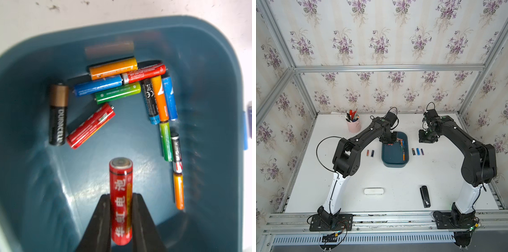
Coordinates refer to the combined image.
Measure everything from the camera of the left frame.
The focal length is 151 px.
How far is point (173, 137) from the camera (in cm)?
16.3
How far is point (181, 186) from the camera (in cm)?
17.7
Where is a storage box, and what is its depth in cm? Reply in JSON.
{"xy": [3, 127], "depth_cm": 8.7}
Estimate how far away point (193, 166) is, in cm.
17.0
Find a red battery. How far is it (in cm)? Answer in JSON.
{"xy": [120, 181], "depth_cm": 8.0}
